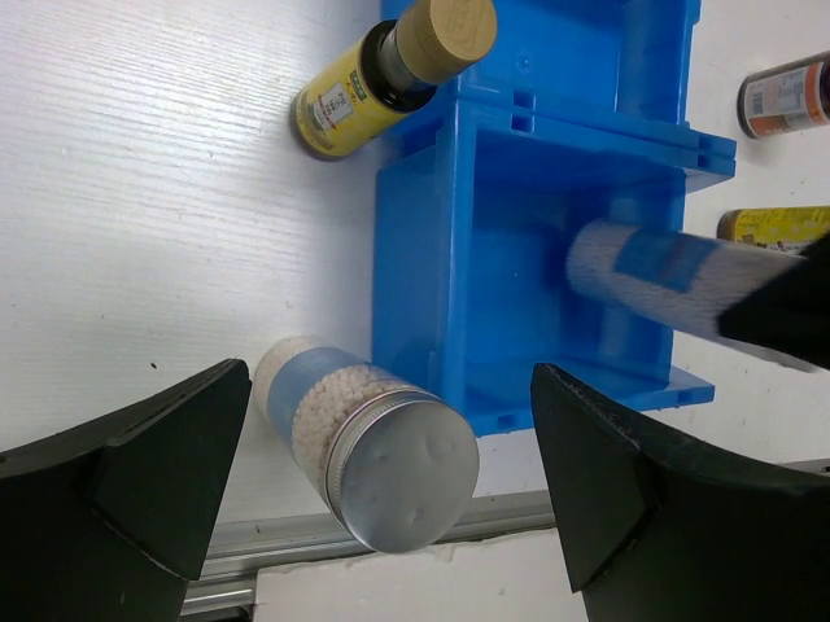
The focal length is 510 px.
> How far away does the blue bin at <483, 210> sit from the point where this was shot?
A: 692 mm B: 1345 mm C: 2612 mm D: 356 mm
D
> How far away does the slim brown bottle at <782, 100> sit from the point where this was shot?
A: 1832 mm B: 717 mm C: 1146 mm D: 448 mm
D
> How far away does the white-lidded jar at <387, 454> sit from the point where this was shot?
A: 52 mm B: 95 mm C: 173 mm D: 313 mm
C
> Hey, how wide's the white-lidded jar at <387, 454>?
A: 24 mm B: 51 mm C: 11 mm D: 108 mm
B
